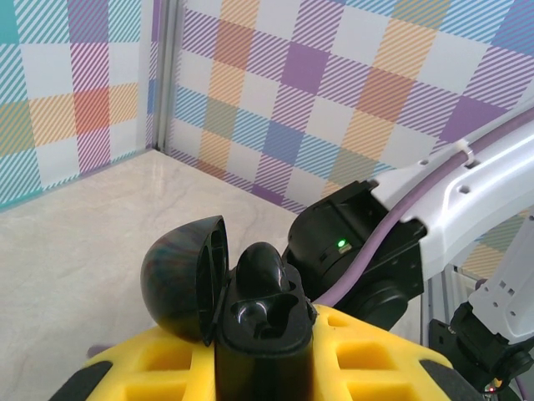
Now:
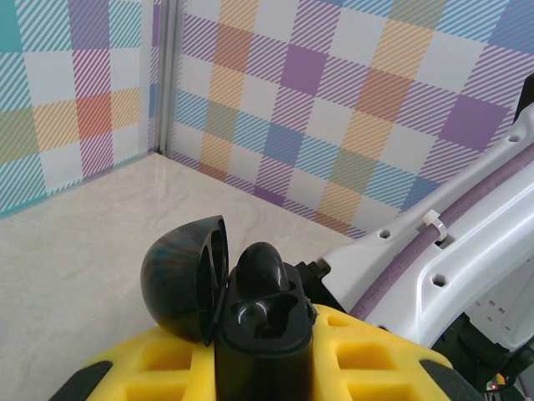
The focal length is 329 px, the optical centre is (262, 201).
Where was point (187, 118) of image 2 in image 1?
[186, 114]
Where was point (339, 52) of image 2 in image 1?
[341, 50]
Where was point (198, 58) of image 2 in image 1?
[199, 54]
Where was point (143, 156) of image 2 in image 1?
[140, 153]
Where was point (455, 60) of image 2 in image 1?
[457, 61]
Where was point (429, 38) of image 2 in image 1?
[432, 38]
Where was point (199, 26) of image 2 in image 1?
[200, 21]
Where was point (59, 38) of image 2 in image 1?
[57, 31]
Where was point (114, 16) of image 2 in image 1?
[114, 9]
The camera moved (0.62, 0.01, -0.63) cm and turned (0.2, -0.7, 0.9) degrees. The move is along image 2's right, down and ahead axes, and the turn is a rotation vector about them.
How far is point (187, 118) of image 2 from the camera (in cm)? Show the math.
In image 1: (186, 114)
Lens distortion: small
Corrected for the turn = (186, 114) rotated by (-0.2, 0.7, -0.9) degrees = (189, 117)
Shift in x = 189 - 187 = 2 px, too small to triangulate
Depth ≈ 87.9 cm
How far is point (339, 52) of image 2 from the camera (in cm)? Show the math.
In image 1: (341, 50)
Lens distortion: small
Corrected for the turn = (341, 50) rotated by (-0.2, 0.7, -0.9) degrees = (343, 50)
Shift in x = 343 - 339 = 4 px, too small to triangulate
Depth ≈ 66.5 cm
